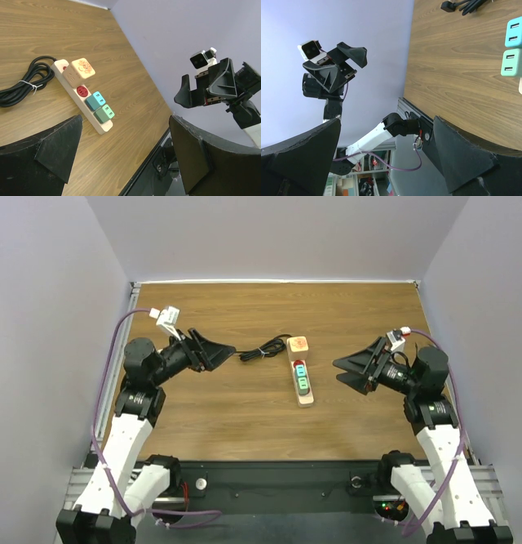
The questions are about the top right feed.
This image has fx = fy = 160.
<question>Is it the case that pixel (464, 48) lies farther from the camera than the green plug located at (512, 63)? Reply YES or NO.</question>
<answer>YES</answer>
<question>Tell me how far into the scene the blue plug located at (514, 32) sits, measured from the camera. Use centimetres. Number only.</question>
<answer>23.0</answer>
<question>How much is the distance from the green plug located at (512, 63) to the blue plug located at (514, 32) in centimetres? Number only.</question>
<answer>4.4</answer>
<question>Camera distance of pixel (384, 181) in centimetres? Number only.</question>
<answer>261.1</answer>
